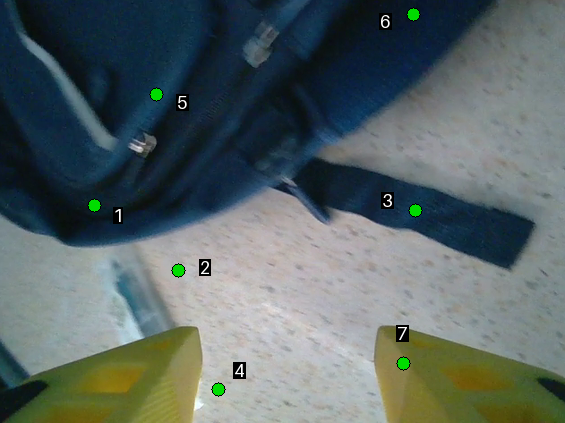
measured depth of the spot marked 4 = 25.3 cm
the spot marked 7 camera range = 7.2 cm
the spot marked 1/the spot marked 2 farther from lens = the spot marked 2
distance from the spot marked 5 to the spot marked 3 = 13.9 cm
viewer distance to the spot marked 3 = 17.2 cm
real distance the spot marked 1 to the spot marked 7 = 20.0 cm
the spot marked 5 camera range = 17.0 cm
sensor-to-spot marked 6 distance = 12.3 cm
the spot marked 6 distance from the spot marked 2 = 22.0 cm
